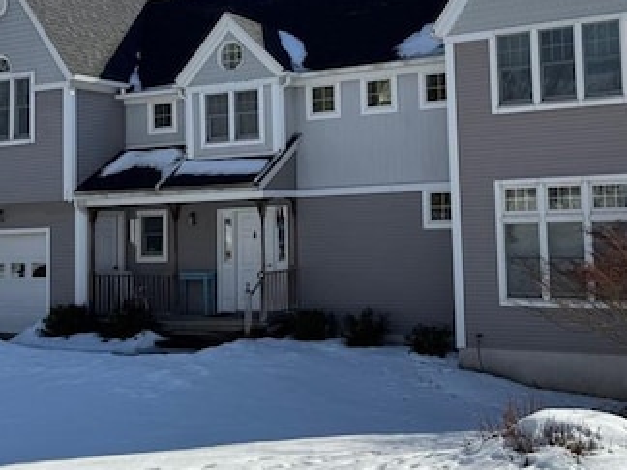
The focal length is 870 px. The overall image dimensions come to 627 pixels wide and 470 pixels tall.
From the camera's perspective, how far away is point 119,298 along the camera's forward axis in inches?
794

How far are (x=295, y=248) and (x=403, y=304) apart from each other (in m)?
2.79

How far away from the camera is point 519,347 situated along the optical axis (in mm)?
14932

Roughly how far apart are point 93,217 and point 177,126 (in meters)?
2.81

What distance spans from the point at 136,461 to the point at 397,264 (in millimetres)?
8248

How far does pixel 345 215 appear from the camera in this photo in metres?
18.1

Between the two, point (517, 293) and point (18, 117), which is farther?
point (18, 117)

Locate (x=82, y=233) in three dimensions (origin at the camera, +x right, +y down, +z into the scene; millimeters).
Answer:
(-5226, -89, 20481)

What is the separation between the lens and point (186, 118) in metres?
19.9

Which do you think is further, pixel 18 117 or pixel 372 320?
pixel 18 117

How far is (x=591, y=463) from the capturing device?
24.5 feet

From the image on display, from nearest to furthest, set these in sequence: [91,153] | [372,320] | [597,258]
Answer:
[597,258]
[372,320]
[91,153]

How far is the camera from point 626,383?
14.0m

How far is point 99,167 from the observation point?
821 inches

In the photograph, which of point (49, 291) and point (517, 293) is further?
point (49, 291)

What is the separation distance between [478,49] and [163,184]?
24.6 feet

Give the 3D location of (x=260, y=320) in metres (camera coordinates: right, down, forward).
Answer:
(-1.04, 1.68, 17.83)

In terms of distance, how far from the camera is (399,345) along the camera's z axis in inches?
678

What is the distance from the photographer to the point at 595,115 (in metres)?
14.1

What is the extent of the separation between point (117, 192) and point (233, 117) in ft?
9.75

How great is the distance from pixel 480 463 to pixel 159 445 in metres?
4.58

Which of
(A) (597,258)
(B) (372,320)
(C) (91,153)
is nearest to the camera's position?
(A) (597,258)

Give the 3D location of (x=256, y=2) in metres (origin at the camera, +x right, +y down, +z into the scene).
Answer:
(-1.46, -5.90, 21.79)
